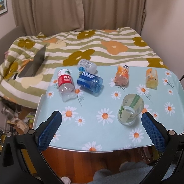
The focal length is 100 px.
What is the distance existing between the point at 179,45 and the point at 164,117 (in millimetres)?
803

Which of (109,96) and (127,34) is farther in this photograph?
(127,34)

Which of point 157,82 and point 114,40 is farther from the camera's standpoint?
point 114,40

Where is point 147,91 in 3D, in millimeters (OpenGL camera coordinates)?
(243, 0, -371)

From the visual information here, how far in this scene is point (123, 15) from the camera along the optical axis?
1115 mm

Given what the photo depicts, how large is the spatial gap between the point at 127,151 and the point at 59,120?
1.00 metres

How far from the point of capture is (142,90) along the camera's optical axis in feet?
1.23

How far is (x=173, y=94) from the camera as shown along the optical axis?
1.125 ft

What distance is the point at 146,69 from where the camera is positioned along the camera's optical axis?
0.45 meters

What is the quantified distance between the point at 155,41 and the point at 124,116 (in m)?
1.22

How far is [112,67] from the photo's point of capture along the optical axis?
0.47m

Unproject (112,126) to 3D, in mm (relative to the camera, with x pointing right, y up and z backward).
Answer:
(67, -117, -304)

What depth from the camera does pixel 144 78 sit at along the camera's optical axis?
41.2 cm

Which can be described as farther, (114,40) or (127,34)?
(127,34)

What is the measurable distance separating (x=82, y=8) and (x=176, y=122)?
1.52 metres

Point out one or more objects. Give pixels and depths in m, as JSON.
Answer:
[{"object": "bed", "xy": [87, 49], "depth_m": 0.867}, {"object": "daisy tablecloth", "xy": [103, 129], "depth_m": 0.301}, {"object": "laptop", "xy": [35, 63], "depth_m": 0.678}]

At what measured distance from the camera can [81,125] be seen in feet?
1.02

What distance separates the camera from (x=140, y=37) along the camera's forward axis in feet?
3.22
